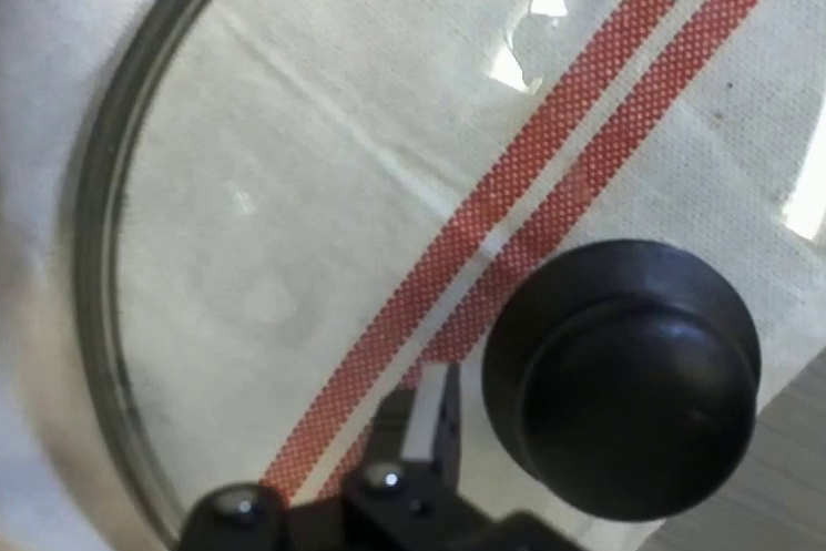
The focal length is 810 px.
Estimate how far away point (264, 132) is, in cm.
19.1
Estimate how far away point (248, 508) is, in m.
0.107
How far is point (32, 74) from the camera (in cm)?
18.7
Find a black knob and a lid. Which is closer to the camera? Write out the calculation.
Black knob: pixel (620, 369), depth ≈ 16.3 cm
Lid: pixel (448, 89), depth ≈ 19.0 cm
Comparison: 16.3 < 19.0
Closer to the camera: black knob
